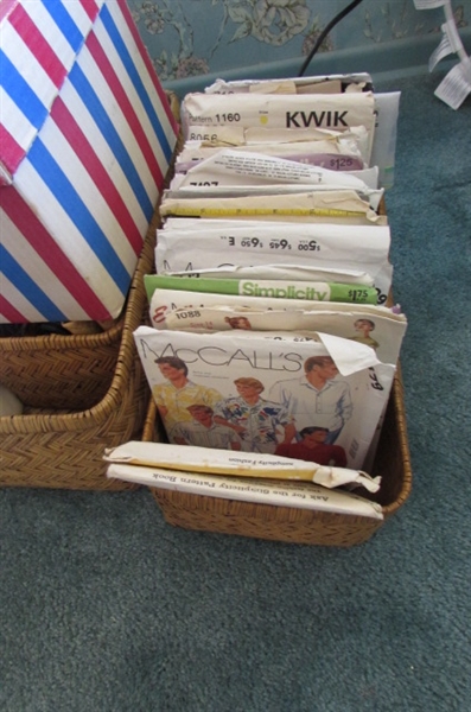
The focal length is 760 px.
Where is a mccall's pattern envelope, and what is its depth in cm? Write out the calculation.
Position in the image: (267, 388)
Edges: (146, 372), (383, 405)
Size in the image = sqrt((383 - 146)**2 + (405 - 372)**2) = 239 px
Physical size ~ 14.8 cm
Depth = focal length * physical size / size in the image = 760 * 14.8 / 239 = 47.1 cm
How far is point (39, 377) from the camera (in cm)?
58.4
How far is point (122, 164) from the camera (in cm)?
53.3
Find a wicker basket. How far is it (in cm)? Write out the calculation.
Position in the image: (297, 517)
Edges: (166, 520), (411, 475)
Size in the image = sqrt((411 - 166)**2 + (520 - 475)**2) = 249 px
Physical size ~ 16.3 cm
Depth = focal length * physical size / size in the image = 760 * 16.3 / 249 = 49.8 cm
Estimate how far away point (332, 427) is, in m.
0.497
